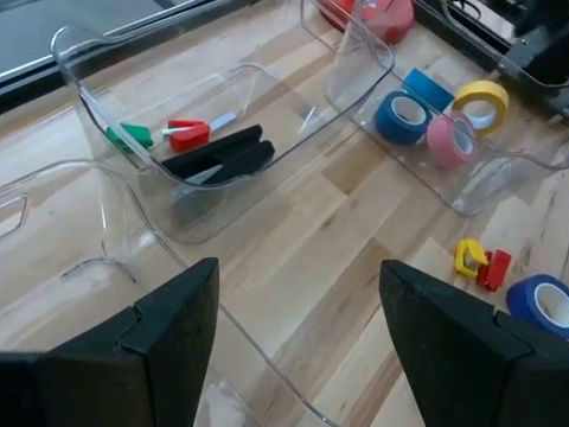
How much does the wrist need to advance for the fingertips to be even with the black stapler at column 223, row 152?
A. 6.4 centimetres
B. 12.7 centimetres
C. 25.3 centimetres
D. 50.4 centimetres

C

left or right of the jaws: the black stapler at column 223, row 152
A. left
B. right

A

